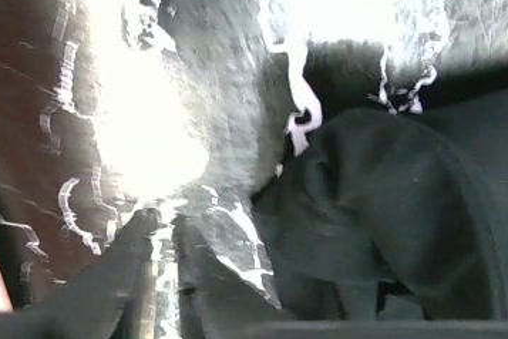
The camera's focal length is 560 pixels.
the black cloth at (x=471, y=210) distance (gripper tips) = 4 inches.
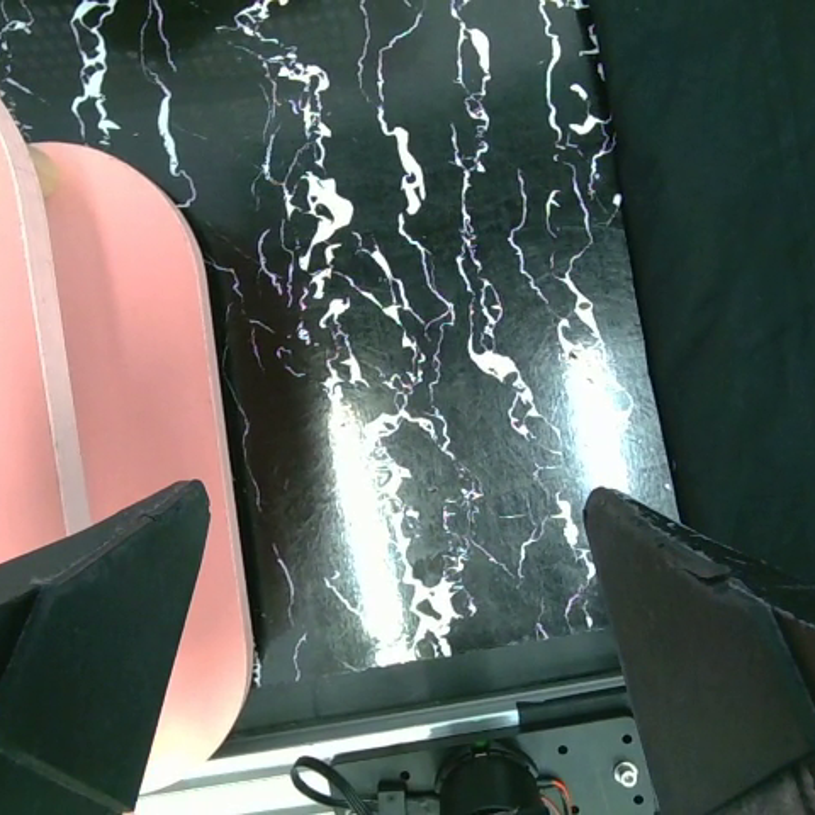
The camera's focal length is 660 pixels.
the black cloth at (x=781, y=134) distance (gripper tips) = 15 inches.
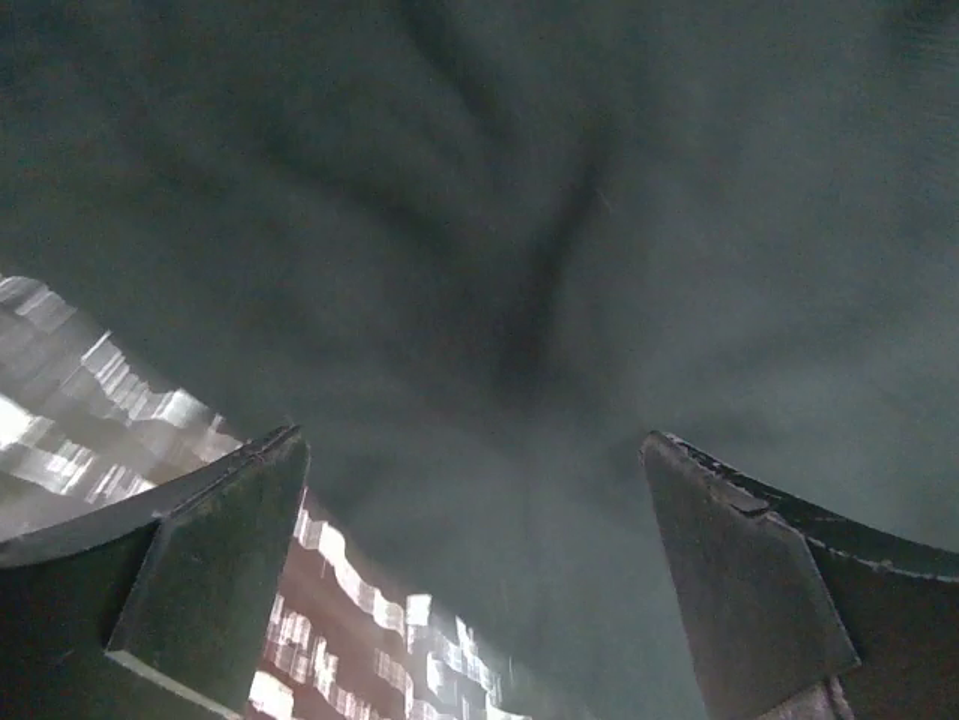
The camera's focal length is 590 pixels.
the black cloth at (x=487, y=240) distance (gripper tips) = 2 inches.
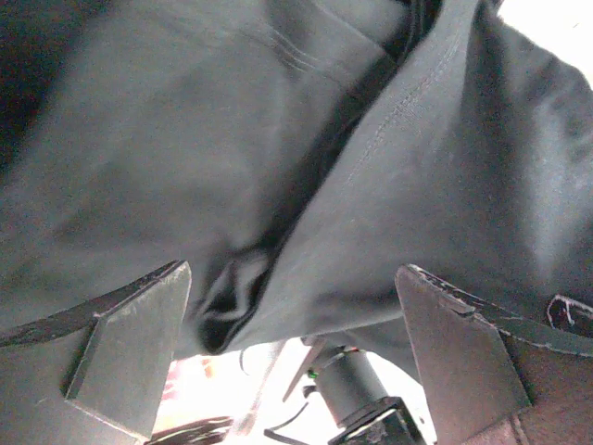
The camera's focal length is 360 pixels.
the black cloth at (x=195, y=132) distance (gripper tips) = 3 inches.
